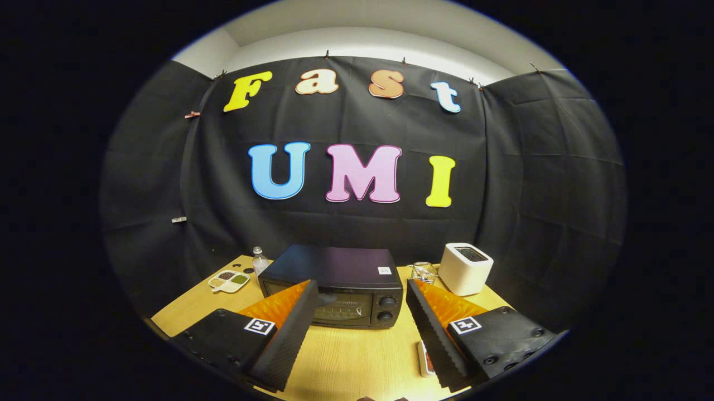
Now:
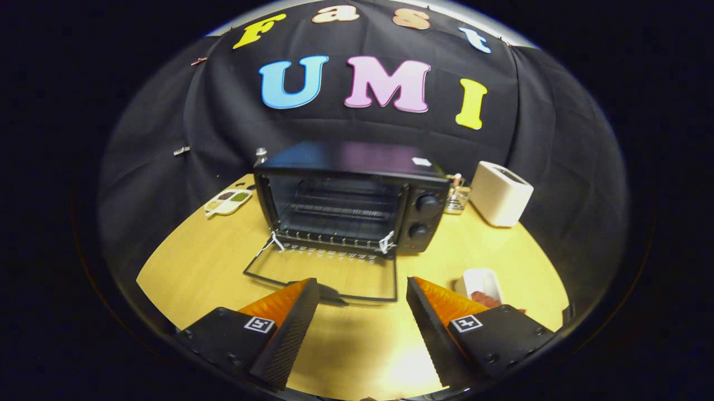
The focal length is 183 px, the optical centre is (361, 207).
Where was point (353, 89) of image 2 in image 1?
[333, 183]
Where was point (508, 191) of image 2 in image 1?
[469, 270]
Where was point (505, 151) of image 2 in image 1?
[476, 217]
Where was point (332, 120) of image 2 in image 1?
[316, 214]
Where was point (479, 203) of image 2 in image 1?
[446, 279]
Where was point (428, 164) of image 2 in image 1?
[389, 272]
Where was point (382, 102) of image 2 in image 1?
[359, 196]
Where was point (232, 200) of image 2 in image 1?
[233, 281]
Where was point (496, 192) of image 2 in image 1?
[459, 271]
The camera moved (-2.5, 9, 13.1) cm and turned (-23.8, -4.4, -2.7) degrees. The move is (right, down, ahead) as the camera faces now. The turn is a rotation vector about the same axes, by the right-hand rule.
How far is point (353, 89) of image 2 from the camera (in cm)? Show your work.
In image 1: (333, 183)
Lens distortion: too large to triangulate
Depth ≈ 61.0 cm
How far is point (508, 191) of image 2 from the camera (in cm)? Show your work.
In image 1: (469, 270)
Lens distortion: too large to triangulate
Depth ≈ 36.3 cm
